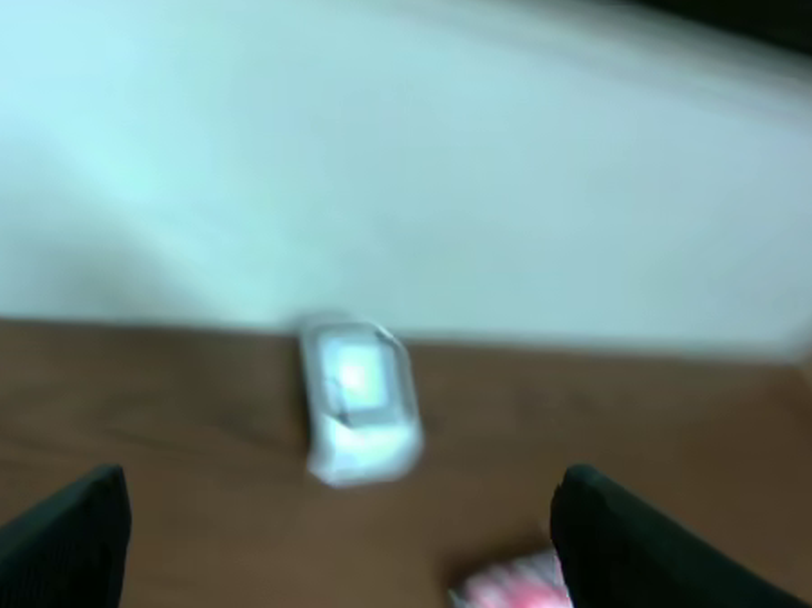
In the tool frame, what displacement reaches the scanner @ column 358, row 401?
right 1.6 centimetres, down 25.2 centimetres, forward 35.9 centimetres
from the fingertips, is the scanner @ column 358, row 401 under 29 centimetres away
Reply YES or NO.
NO
